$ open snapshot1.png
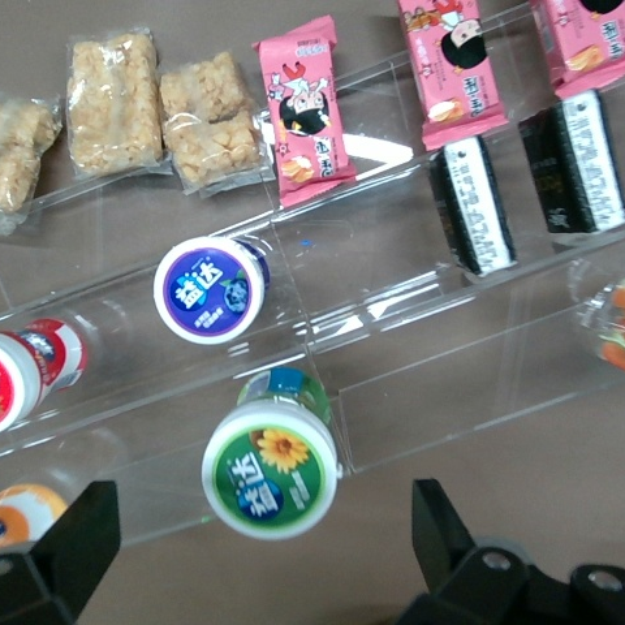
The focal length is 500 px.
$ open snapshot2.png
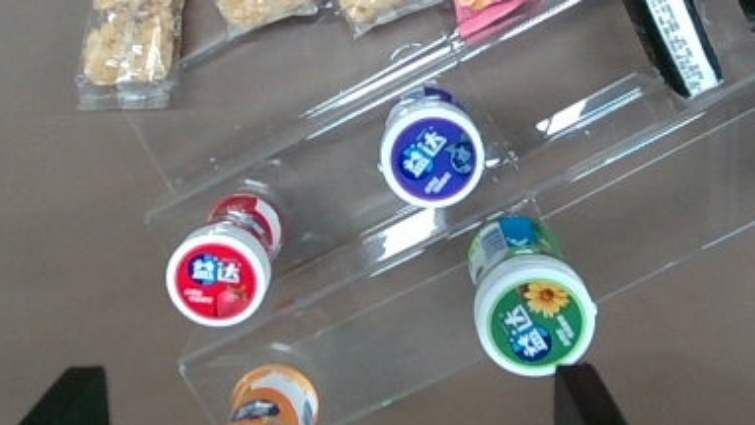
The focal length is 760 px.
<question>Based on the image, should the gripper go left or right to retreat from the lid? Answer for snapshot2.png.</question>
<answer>left</answer>
